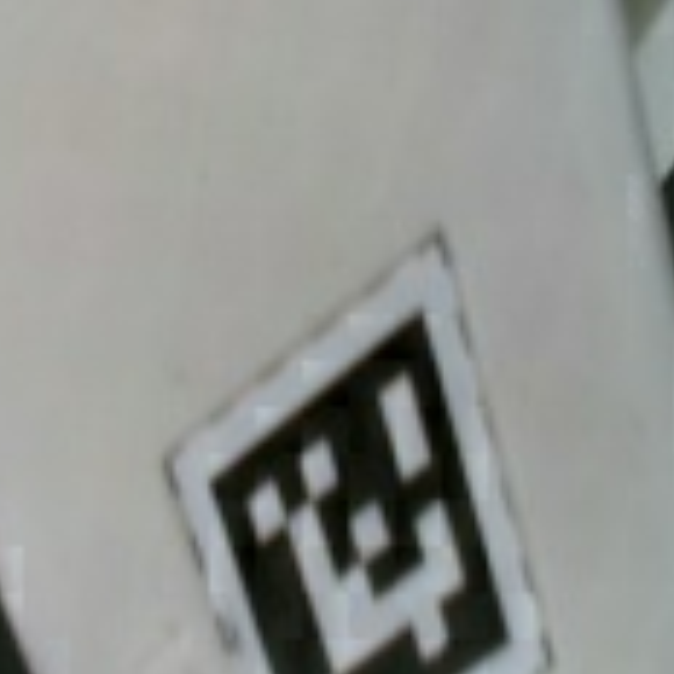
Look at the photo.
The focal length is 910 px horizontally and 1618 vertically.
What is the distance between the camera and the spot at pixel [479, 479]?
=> 7.7 centimeters
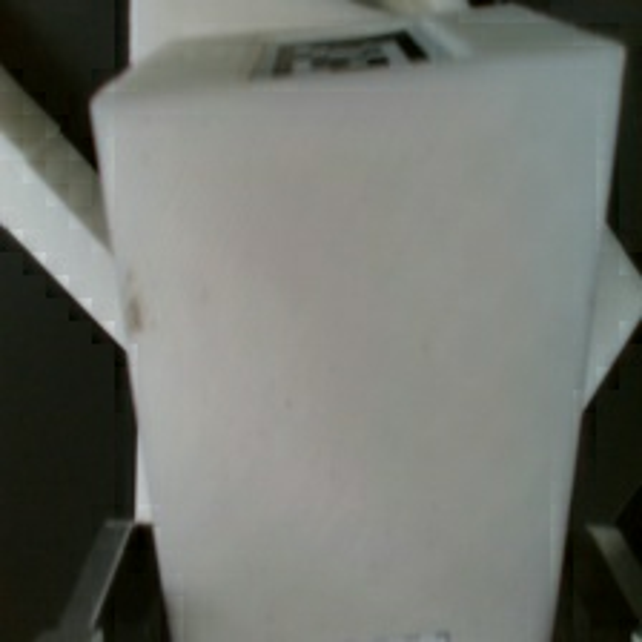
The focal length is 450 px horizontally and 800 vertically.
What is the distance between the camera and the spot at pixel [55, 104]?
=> 21.0 centimeters
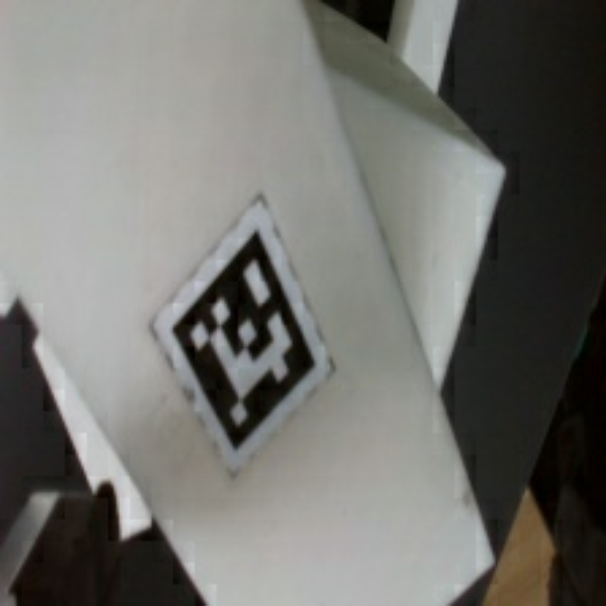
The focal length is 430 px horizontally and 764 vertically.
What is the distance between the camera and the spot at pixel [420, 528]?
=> 9.5 centimeters
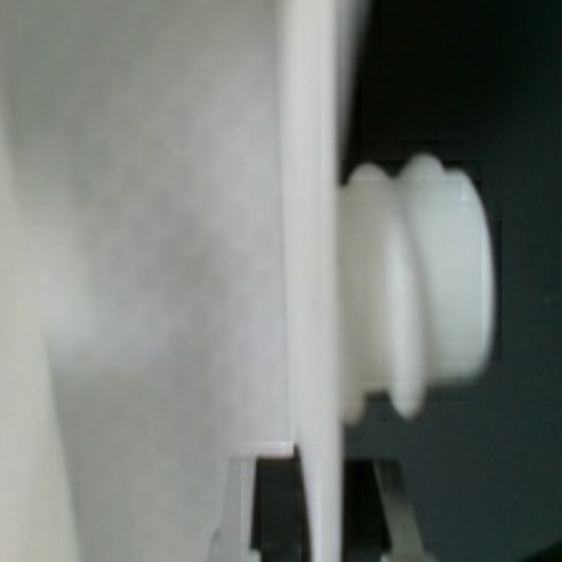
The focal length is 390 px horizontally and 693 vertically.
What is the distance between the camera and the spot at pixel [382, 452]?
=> 11.5 centimeters
